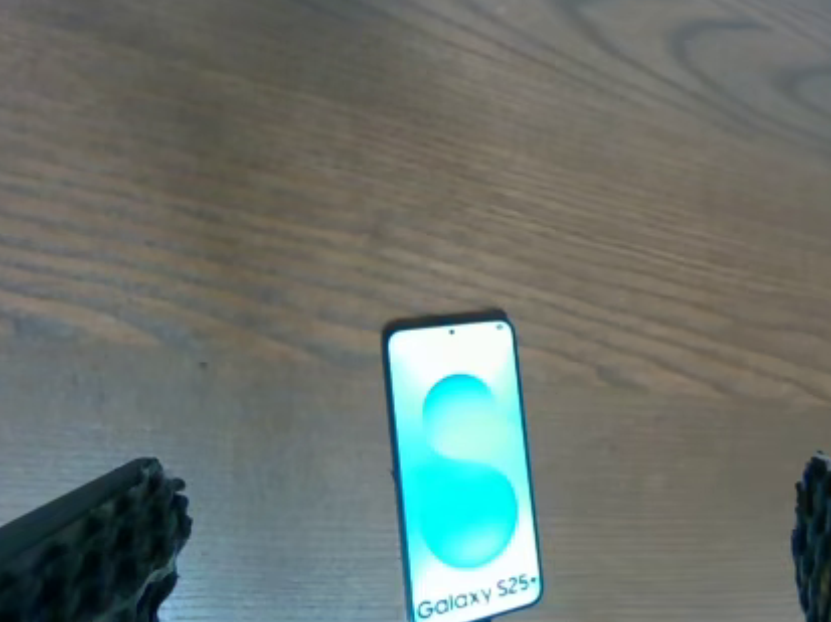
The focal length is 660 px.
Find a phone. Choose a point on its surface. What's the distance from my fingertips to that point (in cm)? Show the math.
Where the fingertips would meet: at (489, 506), depth ≈ 9.5 cm
Phone: at (457, 415), depth ≈ 35.1 cm
Ahead = object depth − fingertip depth = 35.1 − 9.5 = 25.6 cm
Right of the fingertips ≈ -2.0 cm
Down from the fingertips ≈ 4.2 cm
Distance = √(ahead² + right² + down²) = √(25.6² + (-2.0)² + 4.2²) = 26.0 cm
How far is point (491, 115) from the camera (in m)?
0.395
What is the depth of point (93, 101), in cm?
30.6
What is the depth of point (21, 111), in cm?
29.3
